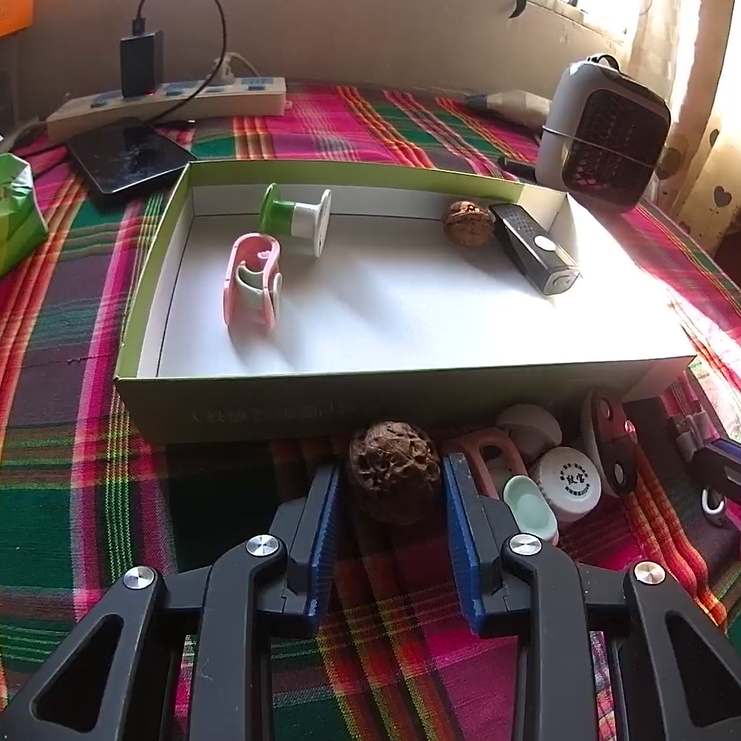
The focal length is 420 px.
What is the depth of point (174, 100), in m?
0.29
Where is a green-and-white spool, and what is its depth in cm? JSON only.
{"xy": [298, 216], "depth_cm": 18.4}
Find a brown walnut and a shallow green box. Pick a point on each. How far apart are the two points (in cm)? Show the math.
Brown walnut: at (396, 475), depth ~ 10.6 cm
Shallow green box: at (325, 404), depth ~ 12.6 cm
Gap in the image plane ~ 2.7 cm
Depth gap = 12.6 - 10.6 = 2.0 cm
Total distance = sqrt(gap in the image plane**2 + depth gap**2) = sqrt(2.7**2 + 2.0**2) = 3.4 cm
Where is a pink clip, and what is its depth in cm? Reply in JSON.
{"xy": [251, 283], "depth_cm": 16.8}
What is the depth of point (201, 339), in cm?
15.6
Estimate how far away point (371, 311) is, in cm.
18.7
